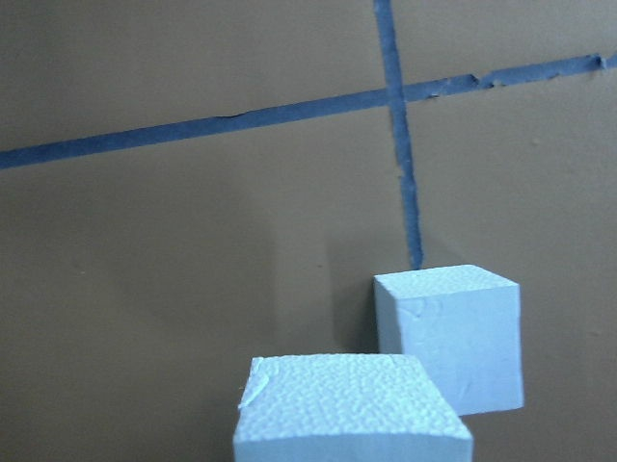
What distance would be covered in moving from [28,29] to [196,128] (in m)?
0.11

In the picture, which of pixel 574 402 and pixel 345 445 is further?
pixel 574 402

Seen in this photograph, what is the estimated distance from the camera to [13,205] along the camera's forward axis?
25.6 cm

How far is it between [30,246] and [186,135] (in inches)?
4.37

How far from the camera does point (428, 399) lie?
13.5 centimetres

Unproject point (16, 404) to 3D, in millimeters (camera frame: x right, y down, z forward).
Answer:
(-174, 102, 265)

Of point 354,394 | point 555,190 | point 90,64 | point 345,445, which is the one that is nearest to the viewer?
point 345,445

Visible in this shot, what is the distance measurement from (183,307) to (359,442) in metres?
0.17

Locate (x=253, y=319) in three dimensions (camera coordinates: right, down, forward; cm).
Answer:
(-3.3, 5.1, 26.8)

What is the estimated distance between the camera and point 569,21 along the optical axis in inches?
10.41

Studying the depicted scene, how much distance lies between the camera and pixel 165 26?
25.3 cm

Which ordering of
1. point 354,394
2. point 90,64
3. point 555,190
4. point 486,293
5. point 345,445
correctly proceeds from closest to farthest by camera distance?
point 345,445 < point 354,394 < point 486,293 < point 90,64 < point 555,190

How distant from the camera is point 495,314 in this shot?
0.21m

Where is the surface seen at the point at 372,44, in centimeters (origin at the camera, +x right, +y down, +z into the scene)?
(3.7, -10.9, 25.9)

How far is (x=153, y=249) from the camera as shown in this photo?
26.2 cm

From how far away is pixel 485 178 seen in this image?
0.27m

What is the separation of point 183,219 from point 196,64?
89mm

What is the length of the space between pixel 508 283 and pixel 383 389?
0.10 meters

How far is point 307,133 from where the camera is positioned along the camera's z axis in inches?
10.29

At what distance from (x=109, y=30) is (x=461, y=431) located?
26.2cm

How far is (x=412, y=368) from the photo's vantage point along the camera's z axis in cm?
15.6

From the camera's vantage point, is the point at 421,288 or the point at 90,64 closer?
the point at 421,288
